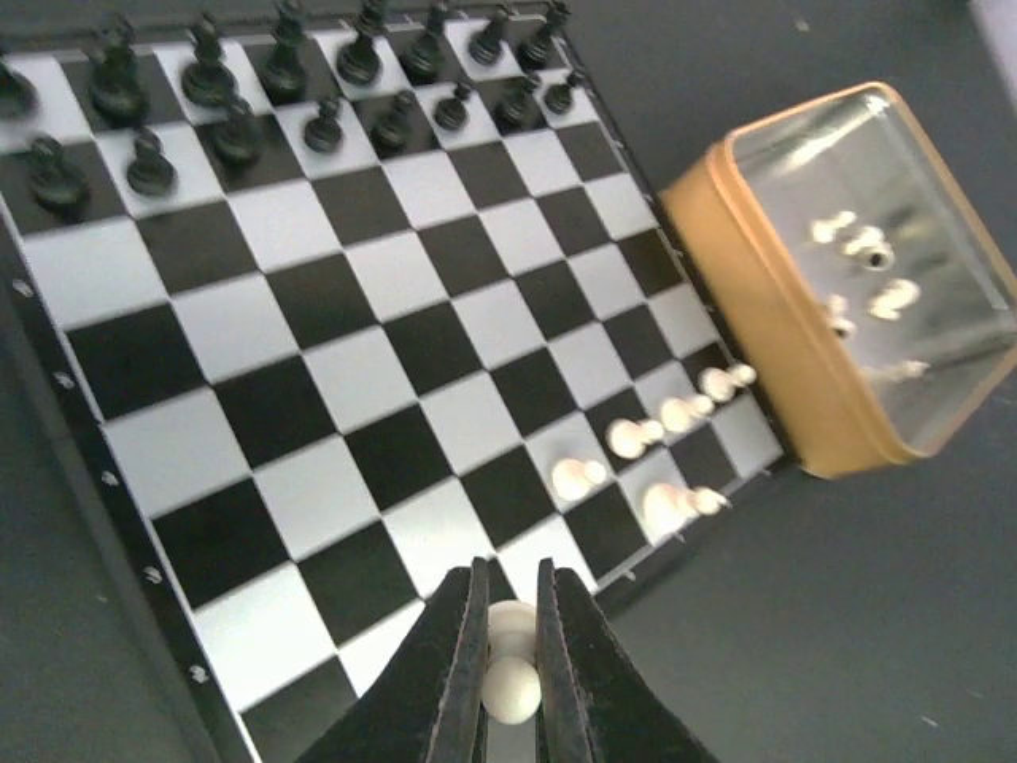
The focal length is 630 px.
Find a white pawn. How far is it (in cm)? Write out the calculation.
Pixel: (512, 682)
Endpoints: (511, 601), (511, 724)
Apparent span = 724 - 601 = 123 px
Physical span ≈ 1.7 cm
Depth = focal length · physical span / apparent span = 630 · 1.7 / 123 = 8.7 cm
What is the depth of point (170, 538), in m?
0.185
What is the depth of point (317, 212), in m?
0.235
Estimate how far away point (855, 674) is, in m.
0.303
